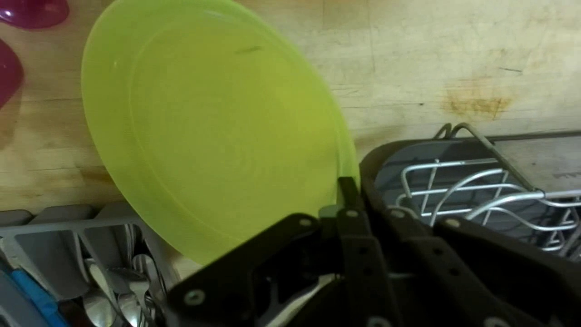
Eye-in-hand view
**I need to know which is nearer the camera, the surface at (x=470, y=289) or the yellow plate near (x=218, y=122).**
the surface at (x=470, y=289)

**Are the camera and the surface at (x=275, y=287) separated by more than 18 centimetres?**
no

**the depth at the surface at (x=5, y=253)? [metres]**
0.332 metres

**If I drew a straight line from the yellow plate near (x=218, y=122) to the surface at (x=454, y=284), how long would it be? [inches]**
5.7 inches

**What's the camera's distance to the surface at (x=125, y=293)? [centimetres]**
38.2 centimetres

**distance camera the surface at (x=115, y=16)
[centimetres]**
15.8 centimetres

